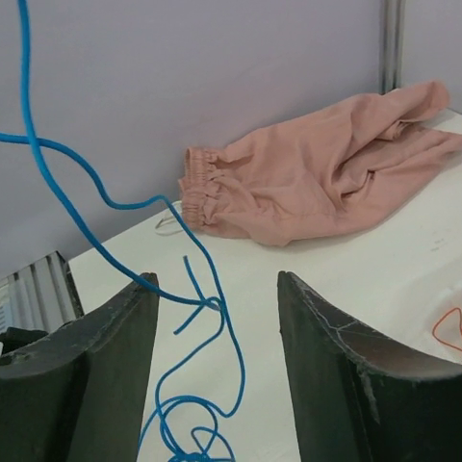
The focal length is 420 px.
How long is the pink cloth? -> 44.8 centimeters
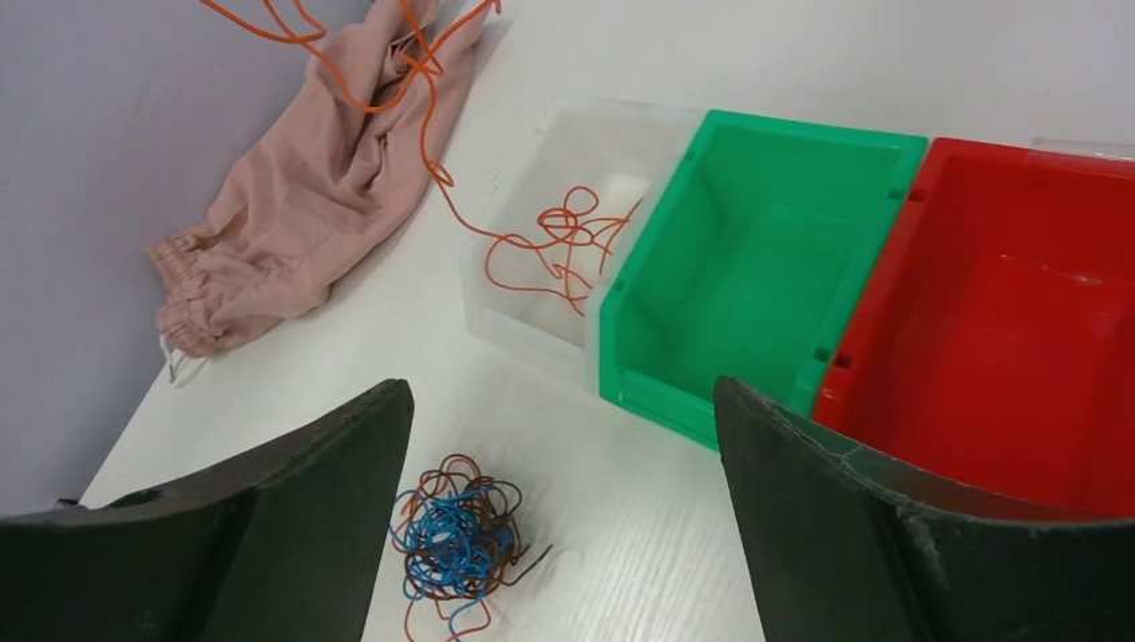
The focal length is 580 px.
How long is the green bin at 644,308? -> 18.2 centimeters
